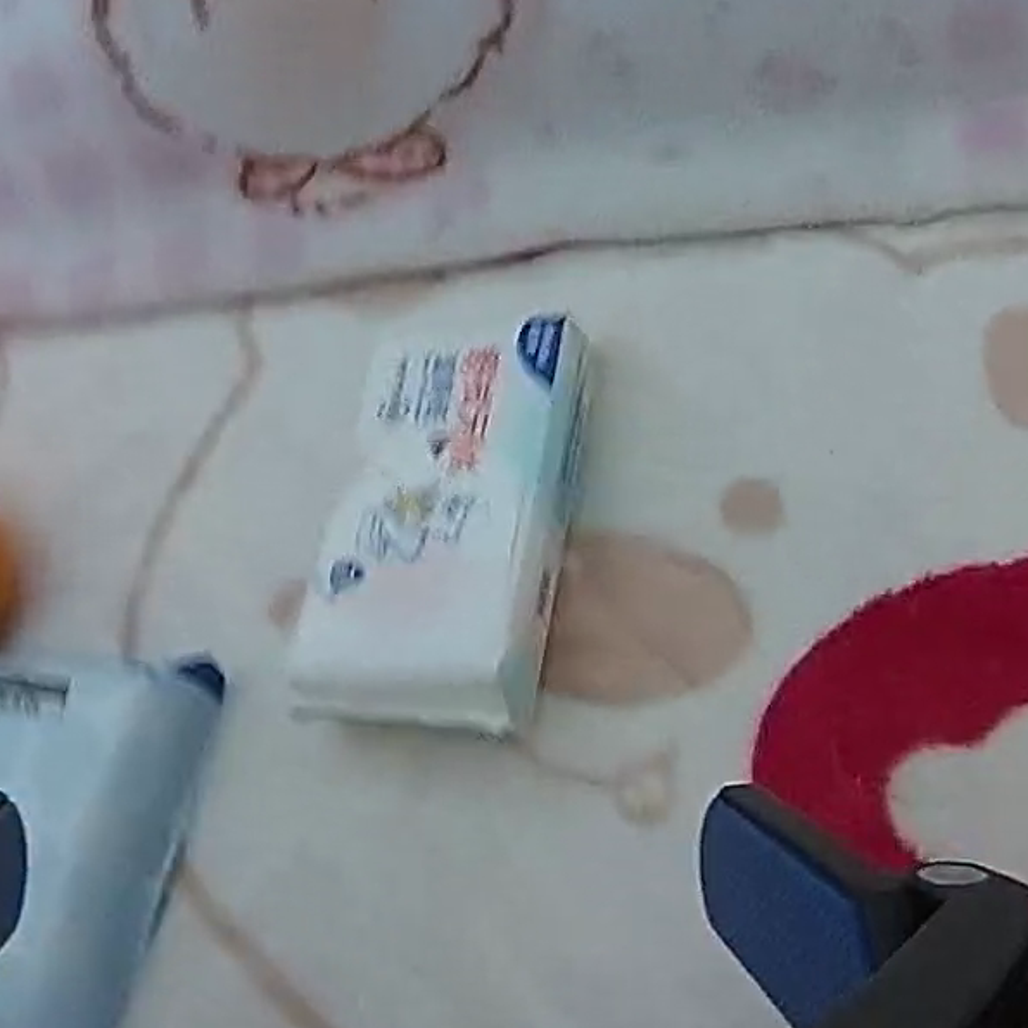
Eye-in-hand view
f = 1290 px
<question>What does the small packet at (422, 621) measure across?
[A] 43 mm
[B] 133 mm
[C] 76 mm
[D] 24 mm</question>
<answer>A</answer>
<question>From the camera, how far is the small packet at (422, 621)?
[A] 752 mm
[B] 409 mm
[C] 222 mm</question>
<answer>C</answer>
